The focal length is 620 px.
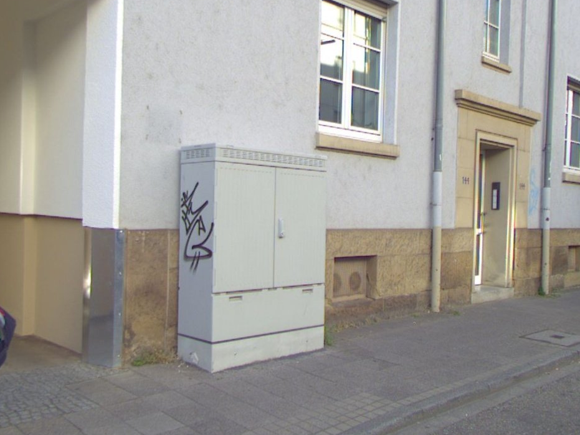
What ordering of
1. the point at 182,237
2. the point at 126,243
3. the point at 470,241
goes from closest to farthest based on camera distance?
the point at 126,243 → the point at 182,237 → the point at 470,241

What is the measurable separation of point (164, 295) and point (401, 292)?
3.62 m

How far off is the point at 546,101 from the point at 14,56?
8.65m

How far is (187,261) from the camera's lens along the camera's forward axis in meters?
5.36

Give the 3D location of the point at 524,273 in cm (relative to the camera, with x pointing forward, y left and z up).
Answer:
(1045, -390, -91)

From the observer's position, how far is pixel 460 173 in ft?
29.3

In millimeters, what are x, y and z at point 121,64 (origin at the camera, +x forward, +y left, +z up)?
(5033, 1390, 1211)

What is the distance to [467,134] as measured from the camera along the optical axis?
9.04 m

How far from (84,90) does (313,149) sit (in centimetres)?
249

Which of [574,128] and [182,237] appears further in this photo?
[574,128]

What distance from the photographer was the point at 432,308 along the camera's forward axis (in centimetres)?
833

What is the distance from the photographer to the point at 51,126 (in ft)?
19.4

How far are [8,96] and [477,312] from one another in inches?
247

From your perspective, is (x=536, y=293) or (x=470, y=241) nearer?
(x=470, y=241)

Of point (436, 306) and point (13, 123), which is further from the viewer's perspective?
point (436, 306)

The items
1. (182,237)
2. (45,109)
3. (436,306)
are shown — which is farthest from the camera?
(436,306)

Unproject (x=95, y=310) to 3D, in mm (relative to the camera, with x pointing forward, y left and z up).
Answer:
(5150, 1642, -753)

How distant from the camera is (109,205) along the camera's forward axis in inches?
201

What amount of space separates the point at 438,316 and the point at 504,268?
2.92m

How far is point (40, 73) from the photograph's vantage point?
608 cm

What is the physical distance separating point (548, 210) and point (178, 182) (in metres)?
7.71

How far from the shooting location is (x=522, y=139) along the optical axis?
1028 cm

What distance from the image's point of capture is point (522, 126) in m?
10.2
